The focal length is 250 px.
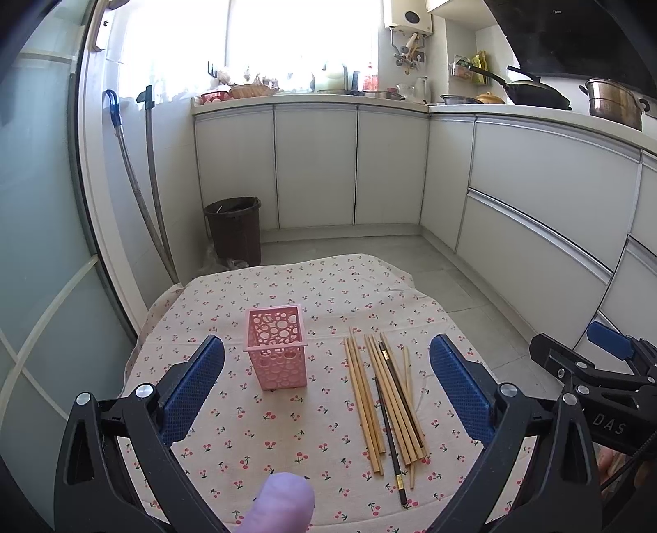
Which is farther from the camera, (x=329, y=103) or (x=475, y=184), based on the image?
(x=329, y=103)

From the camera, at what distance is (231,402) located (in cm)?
30.3

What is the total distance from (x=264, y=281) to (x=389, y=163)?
3.203 ft

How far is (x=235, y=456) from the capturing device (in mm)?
231

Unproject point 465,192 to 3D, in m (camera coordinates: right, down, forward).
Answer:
(0.592, -0.327, 0.947)

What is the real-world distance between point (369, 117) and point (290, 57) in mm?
907

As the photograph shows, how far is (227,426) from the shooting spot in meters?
0.269

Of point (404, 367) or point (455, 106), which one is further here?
point (455, 106)

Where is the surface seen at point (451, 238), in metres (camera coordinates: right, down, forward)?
(0.589, -0.141, 1.113)

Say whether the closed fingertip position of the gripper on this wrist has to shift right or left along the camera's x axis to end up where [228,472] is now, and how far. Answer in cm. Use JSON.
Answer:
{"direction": "left", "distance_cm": 12.0}

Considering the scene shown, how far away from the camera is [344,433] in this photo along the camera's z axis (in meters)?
0.270

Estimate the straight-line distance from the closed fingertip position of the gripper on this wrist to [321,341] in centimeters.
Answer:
30.0

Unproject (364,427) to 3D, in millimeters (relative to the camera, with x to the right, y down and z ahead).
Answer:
(46, 203, 274)

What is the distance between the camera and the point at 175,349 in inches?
14.80

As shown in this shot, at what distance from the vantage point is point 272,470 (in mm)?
221

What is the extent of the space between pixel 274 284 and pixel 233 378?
25.2 centimetres

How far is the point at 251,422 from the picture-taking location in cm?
27.9

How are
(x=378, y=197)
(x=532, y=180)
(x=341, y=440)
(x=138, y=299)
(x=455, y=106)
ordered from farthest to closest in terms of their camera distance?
(x=378, y=197), (x=455, y=106), (x=532, y=180), (x=138, y=299), (x=341, y=440)

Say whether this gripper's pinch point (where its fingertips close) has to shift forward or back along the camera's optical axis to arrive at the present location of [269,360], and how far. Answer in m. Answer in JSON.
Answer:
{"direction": "forward", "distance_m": 0.164}

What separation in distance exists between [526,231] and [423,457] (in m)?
0.766

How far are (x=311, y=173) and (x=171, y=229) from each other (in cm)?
70.3

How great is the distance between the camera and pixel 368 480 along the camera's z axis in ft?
0.696

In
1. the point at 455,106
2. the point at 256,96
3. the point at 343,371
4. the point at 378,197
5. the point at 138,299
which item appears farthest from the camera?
the point at 378,197

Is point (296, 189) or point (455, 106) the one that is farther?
point (296, 189)

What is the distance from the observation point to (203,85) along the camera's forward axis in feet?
3.217

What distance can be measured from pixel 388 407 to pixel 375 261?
401 mm

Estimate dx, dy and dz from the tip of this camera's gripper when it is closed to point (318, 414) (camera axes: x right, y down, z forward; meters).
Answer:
(-0.014, 0.161, 0.167)
